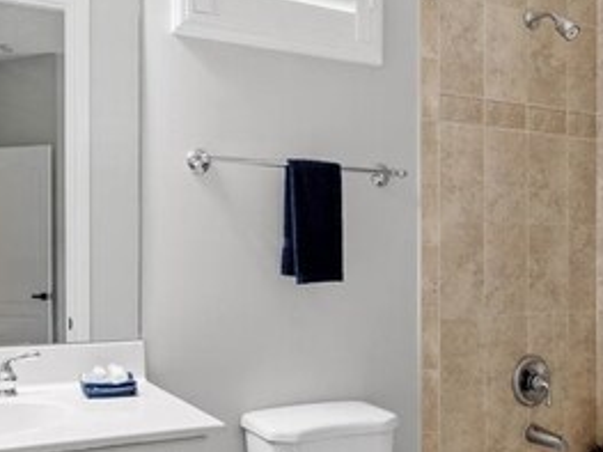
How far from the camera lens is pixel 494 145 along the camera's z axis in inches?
86.7

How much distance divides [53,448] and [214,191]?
871 millimetres

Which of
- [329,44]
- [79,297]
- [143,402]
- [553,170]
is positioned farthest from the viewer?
[553,170]

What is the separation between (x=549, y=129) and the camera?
2.32 m

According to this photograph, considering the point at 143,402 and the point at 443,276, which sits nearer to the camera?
the point at 143,402

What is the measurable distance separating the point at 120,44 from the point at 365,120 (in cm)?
72

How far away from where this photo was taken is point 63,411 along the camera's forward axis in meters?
1.31

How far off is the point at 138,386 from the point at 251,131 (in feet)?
2.42

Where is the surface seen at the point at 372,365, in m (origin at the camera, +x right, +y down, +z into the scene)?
(0.20, 0.41, 1.96)

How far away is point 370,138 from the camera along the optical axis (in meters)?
2.01

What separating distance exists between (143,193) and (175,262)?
19 centimetres

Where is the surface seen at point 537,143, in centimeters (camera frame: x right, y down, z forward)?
(75, -26, 229)

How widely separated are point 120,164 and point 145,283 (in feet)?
0.98

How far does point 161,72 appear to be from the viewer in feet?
5.67

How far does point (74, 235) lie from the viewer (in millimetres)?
1602

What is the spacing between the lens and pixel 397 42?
6.78ft

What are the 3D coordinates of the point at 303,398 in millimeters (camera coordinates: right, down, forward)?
(3, 479, 1844)

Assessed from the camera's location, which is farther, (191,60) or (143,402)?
(191,60)

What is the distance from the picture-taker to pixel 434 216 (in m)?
2.07

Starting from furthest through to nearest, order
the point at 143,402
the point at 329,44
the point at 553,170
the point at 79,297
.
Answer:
the point at 553,170 > the point at 329,44 > the point at 79,297 > the point at 143,402

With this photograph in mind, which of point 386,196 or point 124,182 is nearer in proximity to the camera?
point 124,182

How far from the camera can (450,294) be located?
6.83ft

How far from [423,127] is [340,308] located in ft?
1.97
